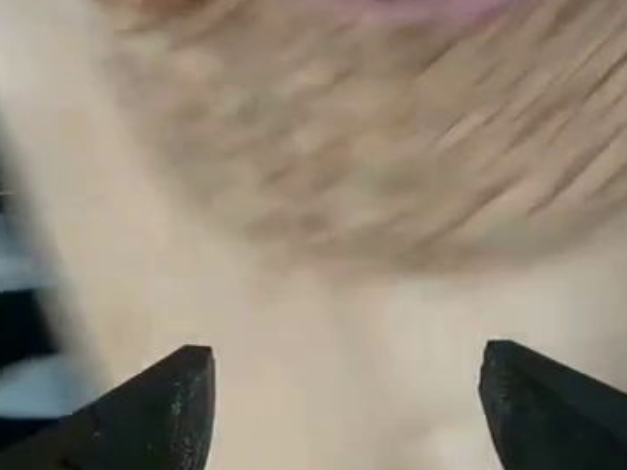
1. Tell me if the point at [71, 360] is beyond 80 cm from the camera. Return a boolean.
False
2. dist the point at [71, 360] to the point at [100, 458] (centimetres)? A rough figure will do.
About 35 cm.
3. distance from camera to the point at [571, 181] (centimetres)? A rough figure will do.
About 24 cm.
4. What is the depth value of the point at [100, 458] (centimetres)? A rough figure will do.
About 6 cm.
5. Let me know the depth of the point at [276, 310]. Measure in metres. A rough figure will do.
About 0.30 m.
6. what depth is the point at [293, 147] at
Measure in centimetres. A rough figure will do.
About 29 cm.
